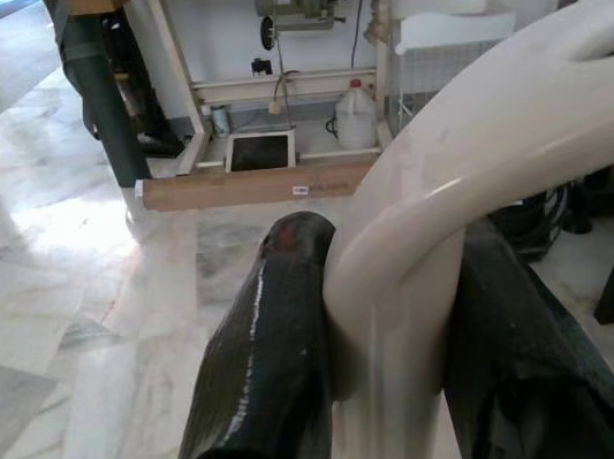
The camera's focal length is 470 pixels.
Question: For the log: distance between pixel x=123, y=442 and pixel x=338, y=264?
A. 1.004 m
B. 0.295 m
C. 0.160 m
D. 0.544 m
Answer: A.

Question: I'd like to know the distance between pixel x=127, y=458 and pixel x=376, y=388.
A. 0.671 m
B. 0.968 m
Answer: B.

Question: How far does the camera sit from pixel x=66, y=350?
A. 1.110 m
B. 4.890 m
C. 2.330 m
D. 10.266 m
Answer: A.

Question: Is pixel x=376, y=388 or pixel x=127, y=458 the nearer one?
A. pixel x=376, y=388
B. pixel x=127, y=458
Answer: A.

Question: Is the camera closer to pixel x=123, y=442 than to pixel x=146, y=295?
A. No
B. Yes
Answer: B.

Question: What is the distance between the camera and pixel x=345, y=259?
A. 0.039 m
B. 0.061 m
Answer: B.

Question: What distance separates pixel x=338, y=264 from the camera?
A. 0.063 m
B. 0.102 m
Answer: A.

